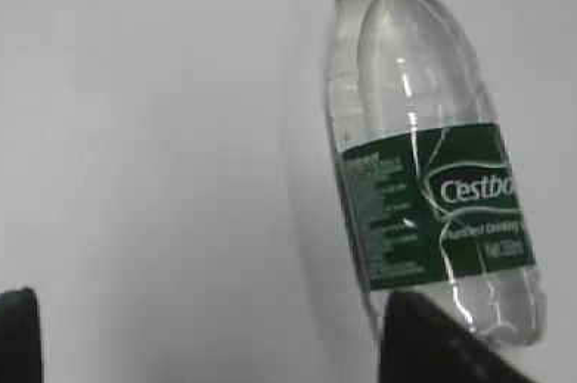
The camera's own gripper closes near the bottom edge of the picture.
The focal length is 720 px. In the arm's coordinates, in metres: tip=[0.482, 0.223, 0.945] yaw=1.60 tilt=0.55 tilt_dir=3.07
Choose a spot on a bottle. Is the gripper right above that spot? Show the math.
Bottle: pixel (430, 131)
Going straight down, the gripper lands at: (174, 313)
Error right in the image ≈ 0.087 m
Error up in the image ≈ 0.065 m
Image right, in the arm's axes = (cos(yaw), sin(yaw)) = (cos(1.60), sin(1.60)) = (-0.029, 1.000)
Image up, in the arm's axes = (-sin(yaw), cos(yaw)) = (-1.000, -0.029)
Move = error right × image right + error up × image up = 0.087 × (-0.029, 1.000) + 0.065 × (-1.000, -0.029) = (-0.068, 0.085) m
Target = tip + move = (0.482, 0.223) + (-0.068, 0.085) = (0.414, 0.308) m
Distance to move = √((-0.068)² + 0.085²) = 0.109 m
Lined up (within 0.02 m)? 0.109 ≥ 0.02, so no
